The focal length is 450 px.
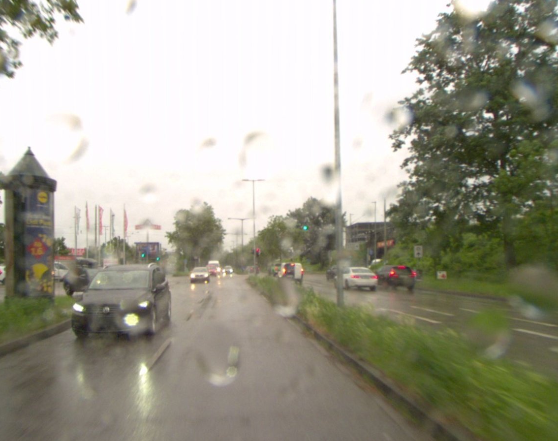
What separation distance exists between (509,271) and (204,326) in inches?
1175

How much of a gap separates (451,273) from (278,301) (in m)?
28.4

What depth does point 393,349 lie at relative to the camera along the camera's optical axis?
616 centimetres

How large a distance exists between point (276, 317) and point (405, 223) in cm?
2529

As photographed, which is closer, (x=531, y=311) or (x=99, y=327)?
(x=99, y=327)

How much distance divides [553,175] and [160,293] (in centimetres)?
2143

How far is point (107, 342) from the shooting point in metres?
9.00

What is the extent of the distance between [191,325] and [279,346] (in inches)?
159

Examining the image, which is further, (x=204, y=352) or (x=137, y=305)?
(x=137, y=305)

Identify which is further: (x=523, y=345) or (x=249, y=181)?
(x=249, y=181)

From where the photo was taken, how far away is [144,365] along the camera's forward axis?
721 centimetres

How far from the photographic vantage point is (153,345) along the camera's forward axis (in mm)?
9064

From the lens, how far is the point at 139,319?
9.12 m

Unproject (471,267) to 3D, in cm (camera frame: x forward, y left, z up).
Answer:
(4206, -1675, -439)

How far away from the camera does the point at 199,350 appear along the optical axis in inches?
332

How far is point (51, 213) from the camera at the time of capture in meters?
14.1

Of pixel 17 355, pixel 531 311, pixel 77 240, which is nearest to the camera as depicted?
pixel 17 355

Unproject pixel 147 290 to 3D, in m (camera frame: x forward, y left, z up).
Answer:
(11.22, 3.51, -1.82)

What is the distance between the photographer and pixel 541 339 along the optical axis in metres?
10.7

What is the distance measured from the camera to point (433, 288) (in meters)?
30.7

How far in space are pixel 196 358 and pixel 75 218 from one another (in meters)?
75.0

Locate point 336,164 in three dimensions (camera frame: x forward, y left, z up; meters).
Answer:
(11.27, -1.28, 1.31)

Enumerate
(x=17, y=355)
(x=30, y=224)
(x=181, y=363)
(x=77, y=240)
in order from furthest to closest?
(x=77, y=240), (x=30, y=224), (x=17, y=355), (x=181, y=363)
